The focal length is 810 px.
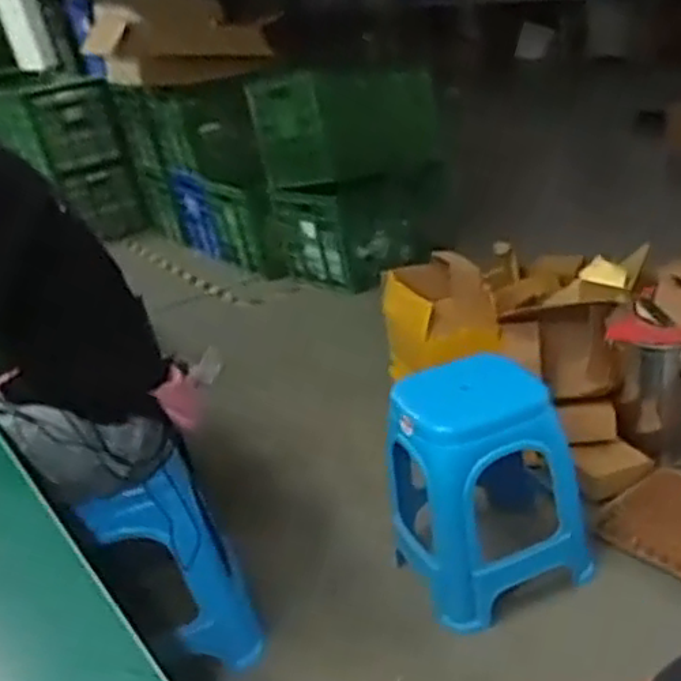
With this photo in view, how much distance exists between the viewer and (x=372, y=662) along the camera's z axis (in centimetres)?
149.0

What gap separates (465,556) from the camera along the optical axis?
154.7 cm

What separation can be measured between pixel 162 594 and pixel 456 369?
0.748m

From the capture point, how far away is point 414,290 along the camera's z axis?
7.472ft

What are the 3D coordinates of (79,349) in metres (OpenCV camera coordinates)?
(-0.393, 0.024, 1.369)

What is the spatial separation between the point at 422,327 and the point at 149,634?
1.106 metres

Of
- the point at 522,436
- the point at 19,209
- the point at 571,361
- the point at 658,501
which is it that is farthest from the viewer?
the point at 571,361

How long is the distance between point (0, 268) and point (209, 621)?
2.406 ft

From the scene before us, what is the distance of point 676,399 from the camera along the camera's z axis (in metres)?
2.013

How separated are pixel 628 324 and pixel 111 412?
3.970 ft

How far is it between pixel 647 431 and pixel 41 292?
1.471m

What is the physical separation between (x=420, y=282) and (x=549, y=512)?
0.736m

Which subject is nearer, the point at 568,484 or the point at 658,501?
the point at 568,484

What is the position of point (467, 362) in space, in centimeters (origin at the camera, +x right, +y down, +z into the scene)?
(27.1, 4.7, 168.7)

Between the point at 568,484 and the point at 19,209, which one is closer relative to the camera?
the point at 19,209

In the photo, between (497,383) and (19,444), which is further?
(497,383)

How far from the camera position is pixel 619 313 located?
2.002 metres

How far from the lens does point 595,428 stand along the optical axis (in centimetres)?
198.6

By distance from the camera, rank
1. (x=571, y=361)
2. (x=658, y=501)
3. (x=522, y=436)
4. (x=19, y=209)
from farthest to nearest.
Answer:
(x=571, y=361) → (x=658, y=501) → (x=522, y=436) → (x=19, y=209)

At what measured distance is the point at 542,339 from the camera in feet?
7.320

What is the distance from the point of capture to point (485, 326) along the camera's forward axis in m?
2.231

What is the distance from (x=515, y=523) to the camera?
6.382 ft

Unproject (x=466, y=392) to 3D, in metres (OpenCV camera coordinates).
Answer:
(0.256, 0.104, 1.603)
